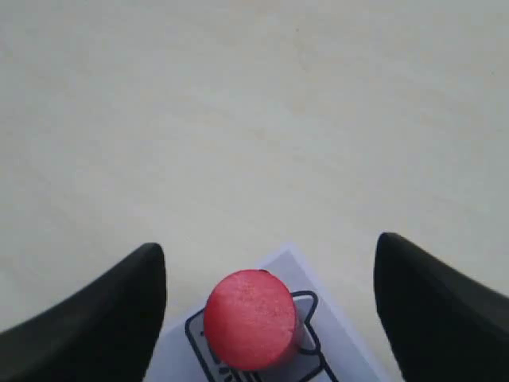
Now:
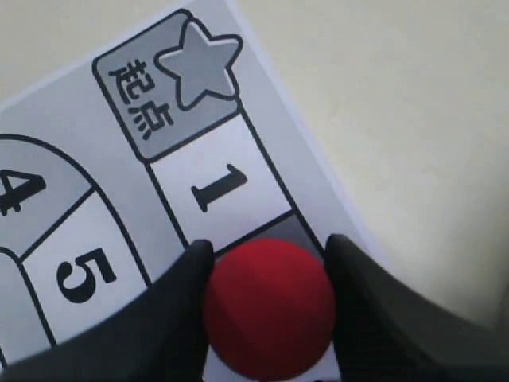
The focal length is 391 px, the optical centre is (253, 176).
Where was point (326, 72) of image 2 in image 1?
hidden
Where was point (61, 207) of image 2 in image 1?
out of view
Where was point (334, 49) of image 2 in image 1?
hidden
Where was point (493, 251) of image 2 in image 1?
out of view
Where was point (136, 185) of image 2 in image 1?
out of view
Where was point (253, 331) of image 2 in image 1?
out of view
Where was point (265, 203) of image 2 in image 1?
out of view
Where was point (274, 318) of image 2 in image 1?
out of view
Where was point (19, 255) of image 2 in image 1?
out of view
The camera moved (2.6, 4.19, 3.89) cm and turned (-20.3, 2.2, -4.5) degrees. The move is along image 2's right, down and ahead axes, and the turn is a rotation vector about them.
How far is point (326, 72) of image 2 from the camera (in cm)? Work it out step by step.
Match in image 1: hidden, so can't triangulate
Depth by eye ≈ 16.1 cm
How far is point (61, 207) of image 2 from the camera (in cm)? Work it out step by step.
Match in image 1: out of view, so can't triangulate
Depth by eye ≈ 16.1 cm
